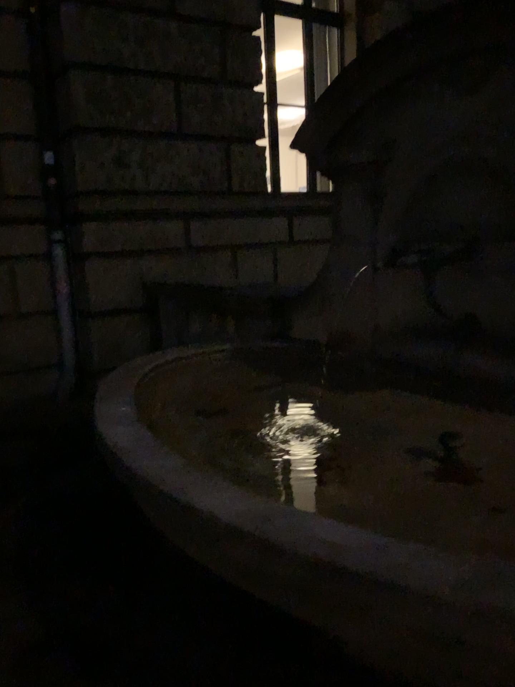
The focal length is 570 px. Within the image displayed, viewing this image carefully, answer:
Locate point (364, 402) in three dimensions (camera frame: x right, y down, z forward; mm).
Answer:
(557, 342, 2945)

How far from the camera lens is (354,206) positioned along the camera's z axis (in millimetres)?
2818

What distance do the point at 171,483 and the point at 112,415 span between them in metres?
0.60

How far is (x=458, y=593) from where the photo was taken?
104 centimetres

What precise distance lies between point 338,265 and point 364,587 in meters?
2.04

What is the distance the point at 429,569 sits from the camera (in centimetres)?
110

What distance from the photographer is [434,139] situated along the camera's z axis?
2436 millimetres

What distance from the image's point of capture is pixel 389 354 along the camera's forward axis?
2.79m

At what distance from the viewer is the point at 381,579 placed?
1105 mm

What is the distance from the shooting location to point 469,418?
2545mm

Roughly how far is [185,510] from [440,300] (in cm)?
160

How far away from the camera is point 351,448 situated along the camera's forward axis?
120 inches

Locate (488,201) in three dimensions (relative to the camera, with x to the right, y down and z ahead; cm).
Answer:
(95, -55, 235)

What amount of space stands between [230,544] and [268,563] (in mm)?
126

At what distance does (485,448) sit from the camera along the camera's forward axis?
254cm

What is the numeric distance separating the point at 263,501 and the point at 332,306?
5.96ft

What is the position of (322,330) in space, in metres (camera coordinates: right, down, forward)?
(0.36, -0.03, 3.16)
